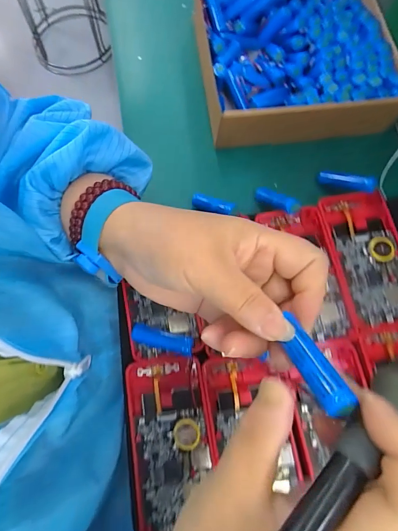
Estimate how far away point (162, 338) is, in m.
0.270
